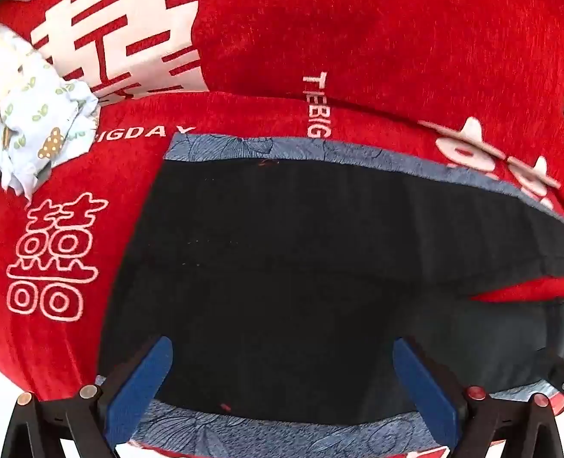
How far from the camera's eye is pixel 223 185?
302mm

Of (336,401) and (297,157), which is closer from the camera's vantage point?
(336,401)

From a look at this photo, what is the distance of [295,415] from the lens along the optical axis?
0.619 ft

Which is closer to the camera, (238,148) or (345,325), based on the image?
(345,325)

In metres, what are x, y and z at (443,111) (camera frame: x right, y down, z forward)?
(0.250, -0.192, 0.332)

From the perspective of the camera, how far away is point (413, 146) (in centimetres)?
35.8

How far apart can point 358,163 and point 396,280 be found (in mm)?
151

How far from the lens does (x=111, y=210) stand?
29.1cm

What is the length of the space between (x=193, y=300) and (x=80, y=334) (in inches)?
6.12

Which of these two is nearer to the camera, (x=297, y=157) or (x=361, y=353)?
(x=361, y=353)

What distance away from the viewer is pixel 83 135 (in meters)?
0.332

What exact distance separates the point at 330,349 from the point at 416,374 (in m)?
0.143

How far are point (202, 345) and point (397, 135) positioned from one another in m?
0.387

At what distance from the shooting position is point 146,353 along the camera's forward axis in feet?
0.283

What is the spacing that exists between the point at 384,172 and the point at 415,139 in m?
0.123

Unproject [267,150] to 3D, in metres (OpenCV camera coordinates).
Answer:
(-0.017, -0.098, 0.320)

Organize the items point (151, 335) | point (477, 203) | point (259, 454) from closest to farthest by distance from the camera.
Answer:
1. point (259, 454)
2. point (151, 335)
3. point (477, 203)

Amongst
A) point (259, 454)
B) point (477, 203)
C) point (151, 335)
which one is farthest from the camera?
point (477, 203)

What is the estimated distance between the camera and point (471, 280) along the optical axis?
24.5 cm

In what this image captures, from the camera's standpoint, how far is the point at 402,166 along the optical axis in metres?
0.316

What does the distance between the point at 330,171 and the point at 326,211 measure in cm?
5.7

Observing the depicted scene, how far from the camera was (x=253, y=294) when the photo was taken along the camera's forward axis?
241 mm

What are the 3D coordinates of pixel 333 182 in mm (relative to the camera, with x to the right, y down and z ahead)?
(60, -55, 300)
